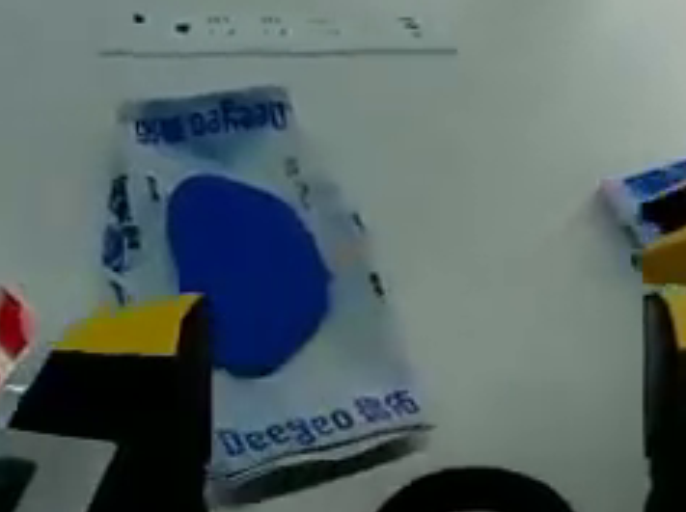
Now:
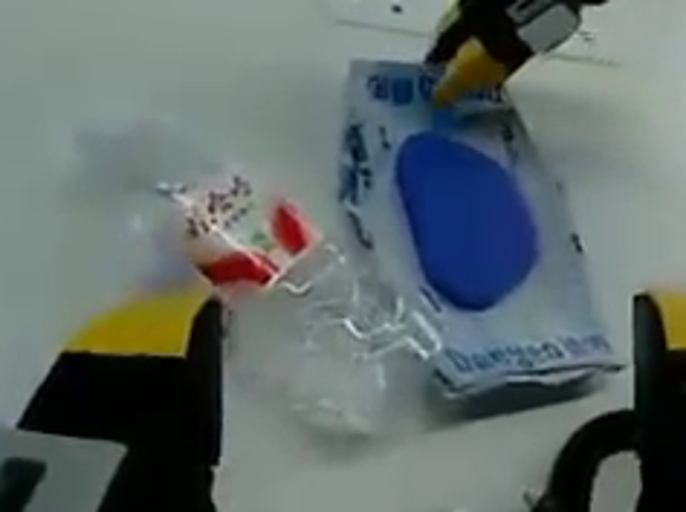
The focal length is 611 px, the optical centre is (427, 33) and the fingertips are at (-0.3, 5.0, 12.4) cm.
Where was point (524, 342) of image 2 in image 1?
[308, 413]
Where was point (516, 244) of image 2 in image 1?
[304, 294]
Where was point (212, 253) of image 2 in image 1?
out of view
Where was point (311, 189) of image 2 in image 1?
[74, 260]
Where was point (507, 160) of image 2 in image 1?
[296, 195]
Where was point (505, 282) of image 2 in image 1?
[288, 342]
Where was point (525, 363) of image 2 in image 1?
[306, 438]
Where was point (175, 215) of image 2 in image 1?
out of view
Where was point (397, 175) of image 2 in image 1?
[168, 229]
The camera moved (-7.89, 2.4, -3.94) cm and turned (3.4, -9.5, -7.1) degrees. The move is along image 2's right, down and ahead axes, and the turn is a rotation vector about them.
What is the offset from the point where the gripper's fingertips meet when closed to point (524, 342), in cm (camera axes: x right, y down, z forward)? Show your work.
Match in image 1: (308, 413)
Lens distortion: too large to triangulate
Estimated depth ≈ 25.5 cm
Right of the camera ≈ 4.5 cm
Down from the camera ≈ 14.3 cm
From the fingertips = (right, down, depth) - fingertips = (4.5, 14.3, 25.5) - (-0.3, 5.0, 12.4) = (4.8, 9.3, 13.1) cm
Is that point where the fingertips would close? no
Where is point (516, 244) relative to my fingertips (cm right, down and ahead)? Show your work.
Match in image 1: (304, 294)
Lens distortion: too large to triangulate
Estimated depth ≈ 30.8 cm
Right of the camera ≈ 4.7 cm
Down from the camera ≈ 11.2 cm
From the fingertips = (right, down, depth) - fingertips = (4.7, 11.2, 30.8) - (-0.3, 5.0, 12.4) = (5.0, 6.2, 18.4) cm
Is that point where the fingertips would close? no
